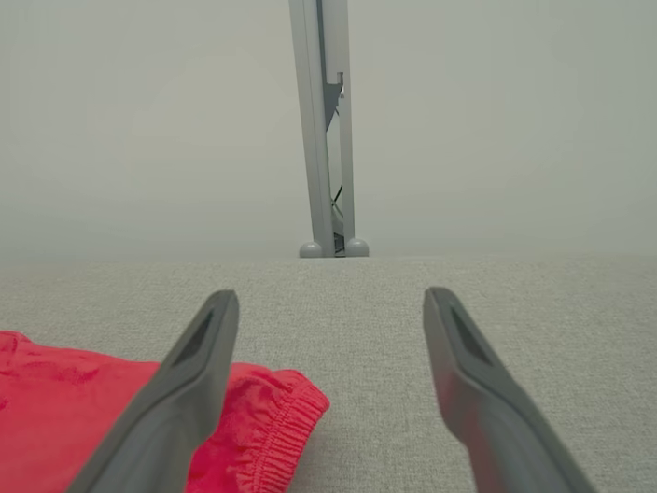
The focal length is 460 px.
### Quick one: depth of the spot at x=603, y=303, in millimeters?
369

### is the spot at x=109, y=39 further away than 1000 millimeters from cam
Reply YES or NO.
NO

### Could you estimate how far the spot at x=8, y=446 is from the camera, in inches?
9.6

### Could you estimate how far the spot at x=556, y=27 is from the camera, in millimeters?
599

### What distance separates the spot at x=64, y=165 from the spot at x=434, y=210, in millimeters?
579

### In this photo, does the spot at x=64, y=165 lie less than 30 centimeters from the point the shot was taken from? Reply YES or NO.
NO

